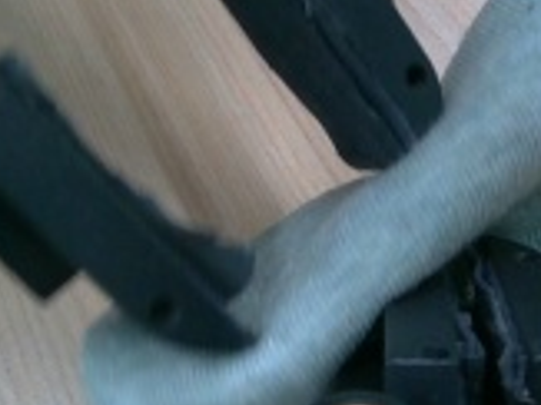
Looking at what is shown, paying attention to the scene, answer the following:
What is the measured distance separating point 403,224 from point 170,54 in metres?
0.11

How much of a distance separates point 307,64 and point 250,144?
0.06 metres

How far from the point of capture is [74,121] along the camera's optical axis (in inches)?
6.40

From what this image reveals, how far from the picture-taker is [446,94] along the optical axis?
8.5 cm

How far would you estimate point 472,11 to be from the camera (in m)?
0.15

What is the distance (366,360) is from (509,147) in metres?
0.03

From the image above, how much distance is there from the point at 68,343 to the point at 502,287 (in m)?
0.09

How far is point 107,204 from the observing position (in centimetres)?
7.2

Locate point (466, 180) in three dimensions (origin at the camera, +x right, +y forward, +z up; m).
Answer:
(0.019, 0.069, 0.002)

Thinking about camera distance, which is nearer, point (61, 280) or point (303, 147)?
point (61, 280)

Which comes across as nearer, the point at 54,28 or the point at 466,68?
the point at 466,68

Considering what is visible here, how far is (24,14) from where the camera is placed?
0.18 m

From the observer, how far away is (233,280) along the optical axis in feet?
0.25

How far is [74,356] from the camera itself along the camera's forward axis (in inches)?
5.31

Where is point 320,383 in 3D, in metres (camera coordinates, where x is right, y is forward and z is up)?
(0.005, 0.071, -0.018)

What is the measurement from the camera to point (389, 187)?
7.2 centimetres

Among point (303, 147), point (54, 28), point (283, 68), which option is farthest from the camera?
point (54, 28)

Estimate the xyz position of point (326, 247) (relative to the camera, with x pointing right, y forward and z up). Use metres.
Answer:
(0.006, 0.071, -0.004)

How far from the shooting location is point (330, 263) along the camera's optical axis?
0.07 meters

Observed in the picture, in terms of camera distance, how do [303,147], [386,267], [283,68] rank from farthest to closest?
[303,147] > [283,68] > [386,267]

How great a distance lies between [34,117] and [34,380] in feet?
0.26
